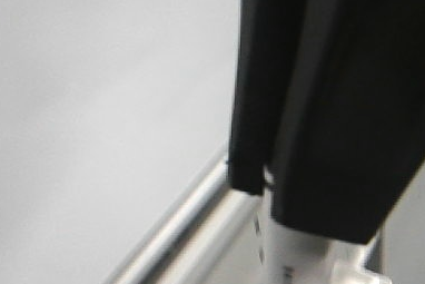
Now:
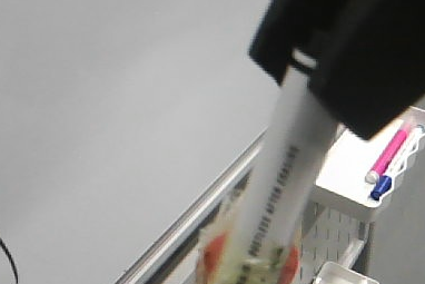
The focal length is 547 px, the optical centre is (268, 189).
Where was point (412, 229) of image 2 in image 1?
out of view
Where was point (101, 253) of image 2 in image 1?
out of view
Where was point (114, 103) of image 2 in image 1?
[36, 122]
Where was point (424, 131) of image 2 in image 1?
hidden
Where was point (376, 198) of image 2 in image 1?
hidden
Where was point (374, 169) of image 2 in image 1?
hidden
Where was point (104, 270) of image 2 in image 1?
out of view
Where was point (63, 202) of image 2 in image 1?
out of view
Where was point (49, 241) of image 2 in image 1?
out of view
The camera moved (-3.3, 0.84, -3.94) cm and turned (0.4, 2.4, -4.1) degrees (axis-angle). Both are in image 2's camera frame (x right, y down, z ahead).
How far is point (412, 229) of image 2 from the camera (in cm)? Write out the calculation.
Same point in image 1: out of view, so can't triangulate
Depth ≈ 154.9 cm
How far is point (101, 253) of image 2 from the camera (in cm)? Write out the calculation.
Same point in image 1: out of view, so can't triangulate
Depth ≈ 31.5 cm
